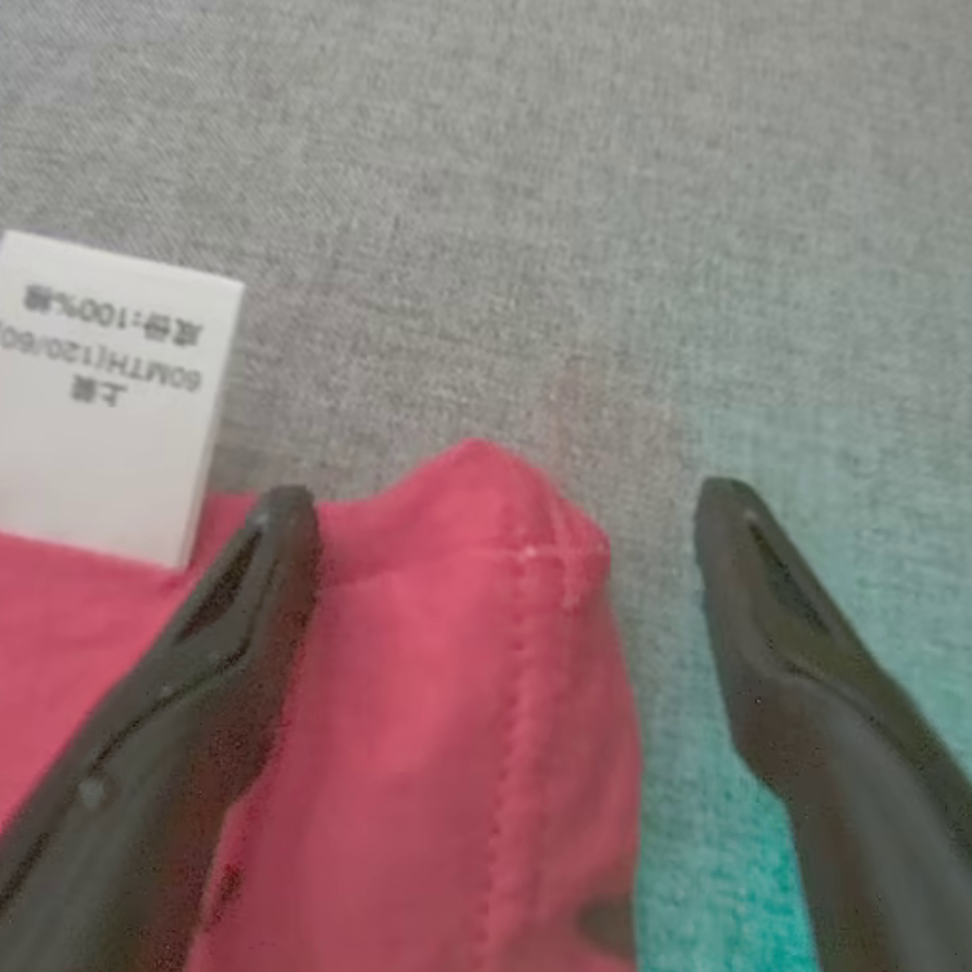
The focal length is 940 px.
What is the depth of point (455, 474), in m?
0.10
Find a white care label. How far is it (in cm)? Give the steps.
Pixel: (103, 335)
Opposite edges: (59, 542), (122, 258)
Apparent size = √((122 − 59)² + (542 − 258)²) = 291 px
True size ≈ 3.1 cm
Distance = focal length × true size ÷ apparent size = 940 × 3.1 ÷ 291 = 10.0 cm
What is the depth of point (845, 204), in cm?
13.7
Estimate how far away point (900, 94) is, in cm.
15.0
